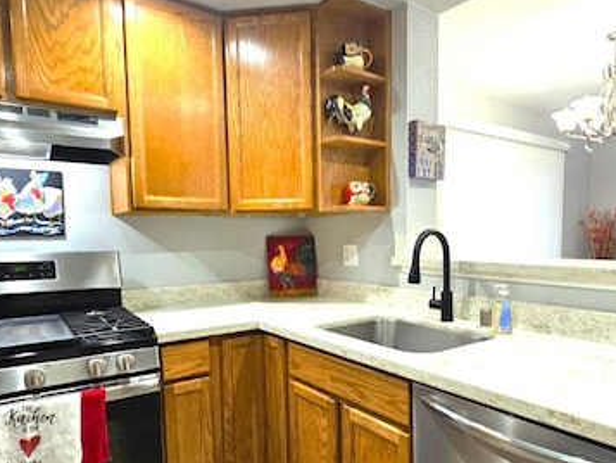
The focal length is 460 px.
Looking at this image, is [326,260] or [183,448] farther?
[326,260]

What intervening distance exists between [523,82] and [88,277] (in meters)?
3.49

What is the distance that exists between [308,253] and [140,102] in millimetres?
1124

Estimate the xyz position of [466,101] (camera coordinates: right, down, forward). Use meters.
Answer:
(1.43, -1.13, 4.08)

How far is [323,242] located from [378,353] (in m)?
1.31

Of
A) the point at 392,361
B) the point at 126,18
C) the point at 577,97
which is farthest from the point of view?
the point at 577,97

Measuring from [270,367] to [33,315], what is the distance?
1022mm

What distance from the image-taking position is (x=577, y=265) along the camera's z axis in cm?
145

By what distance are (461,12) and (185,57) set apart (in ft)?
5.00

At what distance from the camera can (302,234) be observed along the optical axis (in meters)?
2.71

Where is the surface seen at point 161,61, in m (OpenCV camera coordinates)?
(-0.61, -0.71, 2.10)

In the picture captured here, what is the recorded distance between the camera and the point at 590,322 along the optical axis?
1398 millimetres

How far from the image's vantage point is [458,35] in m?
2.90

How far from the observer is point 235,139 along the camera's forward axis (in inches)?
88.0

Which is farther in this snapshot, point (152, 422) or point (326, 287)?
point (326, 287)

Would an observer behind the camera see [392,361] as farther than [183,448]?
No

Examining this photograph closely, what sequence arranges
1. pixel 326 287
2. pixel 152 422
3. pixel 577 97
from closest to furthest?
pixel 152 422
pixel 326 287
pixel 577 97

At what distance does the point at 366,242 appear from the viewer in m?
2.31

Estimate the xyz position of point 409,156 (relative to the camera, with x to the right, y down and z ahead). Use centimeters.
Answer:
(48, -34, 212)

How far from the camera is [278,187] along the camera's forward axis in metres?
2.20

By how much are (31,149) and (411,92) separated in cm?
159

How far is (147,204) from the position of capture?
2.06m

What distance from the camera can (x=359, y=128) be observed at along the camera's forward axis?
221 cm
